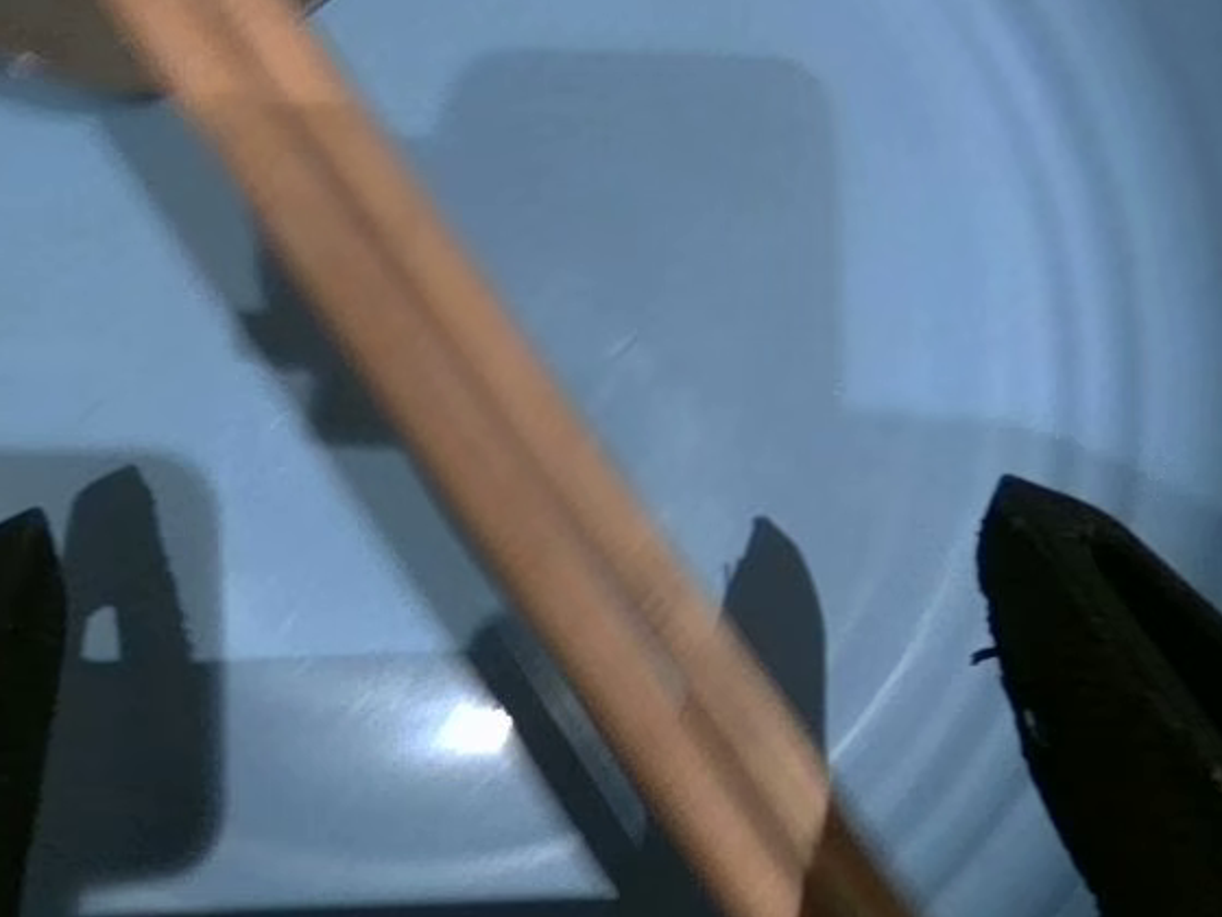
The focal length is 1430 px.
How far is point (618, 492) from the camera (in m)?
0.131
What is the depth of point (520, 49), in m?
0.168
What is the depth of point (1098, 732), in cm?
10.2
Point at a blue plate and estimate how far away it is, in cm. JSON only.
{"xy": [849, 90], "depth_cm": 17.0}
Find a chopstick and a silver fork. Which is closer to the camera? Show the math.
Chopstick: at (684, 706), depth ≈ 12.6 cm
Silver fork: at (5, 18), depth ≈ 16.0 cm
Depths: 12.6 < 16.0
Closer: chopstick
